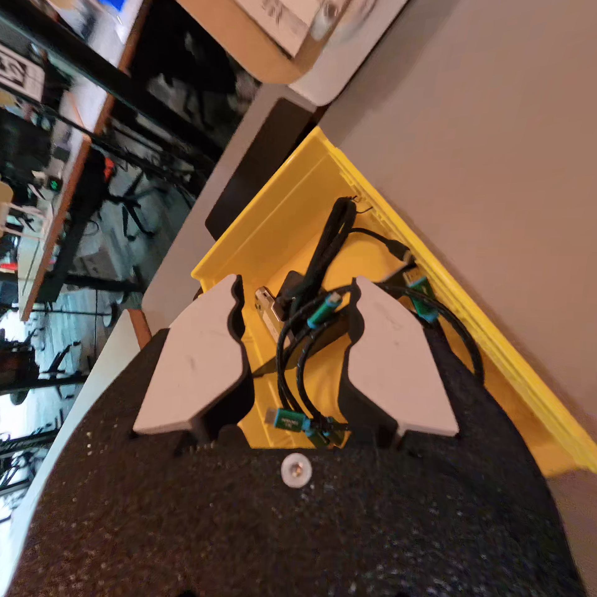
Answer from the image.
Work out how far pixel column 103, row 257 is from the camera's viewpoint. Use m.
Somewhere near 2.26 m.

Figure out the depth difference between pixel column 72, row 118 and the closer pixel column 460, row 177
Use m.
It's 1.07 m farther away.

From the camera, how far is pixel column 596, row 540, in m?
I'd say 0.17 m.

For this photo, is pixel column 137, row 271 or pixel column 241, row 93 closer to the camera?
Pretty sure it's pixel column 241, row 93.

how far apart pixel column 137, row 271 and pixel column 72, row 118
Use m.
Best guess: 1.27 m.

